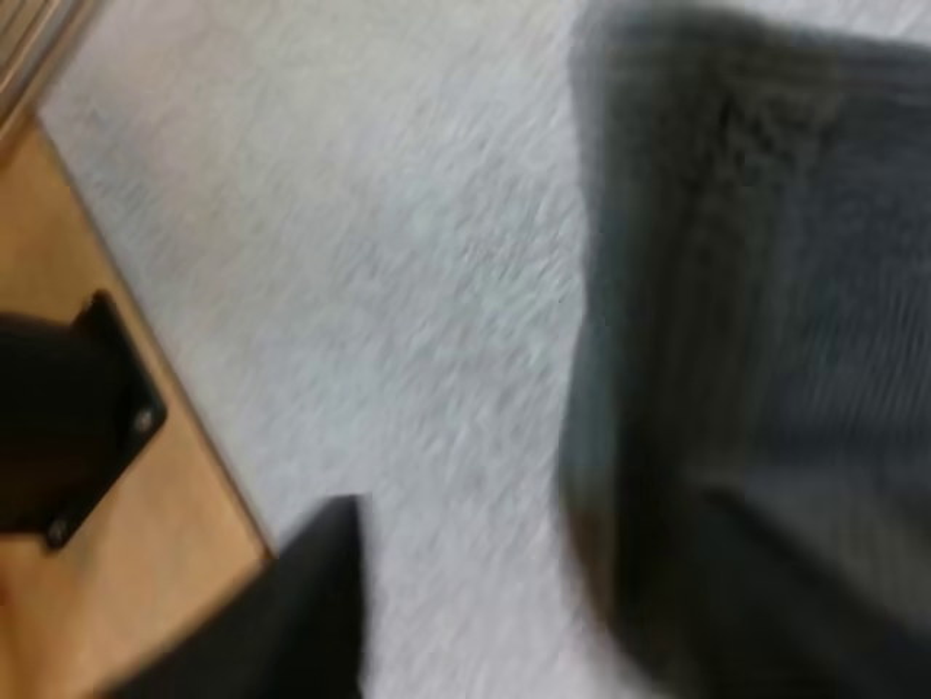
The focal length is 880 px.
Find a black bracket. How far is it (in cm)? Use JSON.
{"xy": [66, 430], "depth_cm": 33.9}
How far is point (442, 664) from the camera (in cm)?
26.3
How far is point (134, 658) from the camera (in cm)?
33.5
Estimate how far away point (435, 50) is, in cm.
30.5
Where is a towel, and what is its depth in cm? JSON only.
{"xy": [755, 366], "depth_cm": 22.2}
